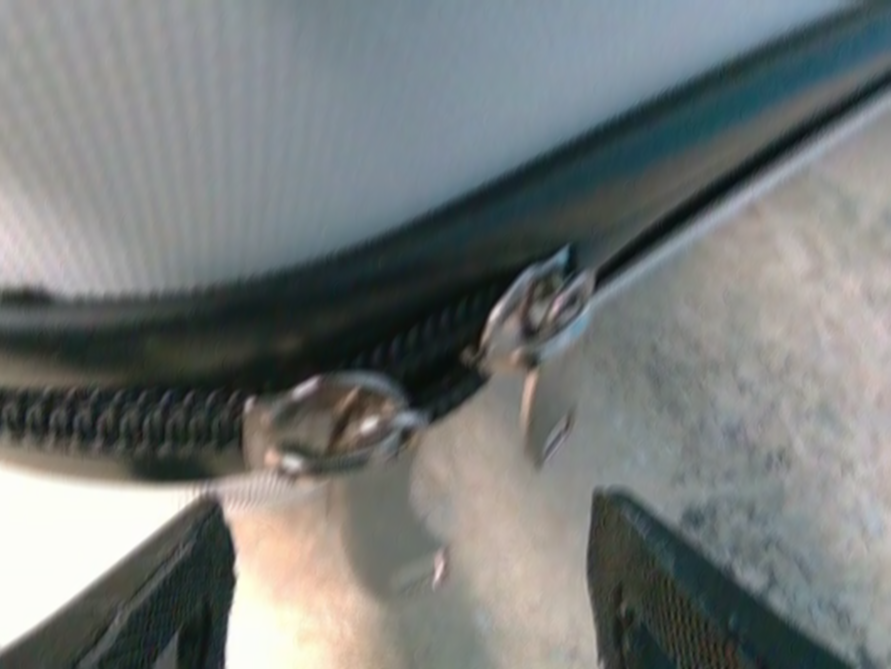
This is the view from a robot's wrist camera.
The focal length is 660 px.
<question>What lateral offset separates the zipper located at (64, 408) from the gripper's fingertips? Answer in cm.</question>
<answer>4.1cm left, more or less.</answer>
